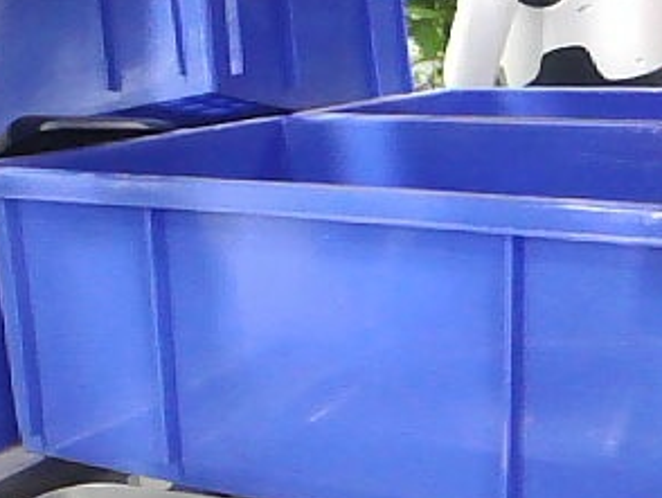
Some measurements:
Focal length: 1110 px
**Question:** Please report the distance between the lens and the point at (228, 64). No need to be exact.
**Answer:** about 83 centimeters

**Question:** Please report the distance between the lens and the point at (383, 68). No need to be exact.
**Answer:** about 113 centimeters

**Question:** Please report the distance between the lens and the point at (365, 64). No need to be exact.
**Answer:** about 109 centimeters

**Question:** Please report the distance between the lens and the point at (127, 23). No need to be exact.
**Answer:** about 84 centimeters

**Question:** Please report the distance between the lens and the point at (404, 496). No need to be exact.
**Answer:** about 54 centimeters

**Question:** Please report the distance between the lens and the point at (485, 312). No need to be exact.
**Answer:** about 49 centimeters

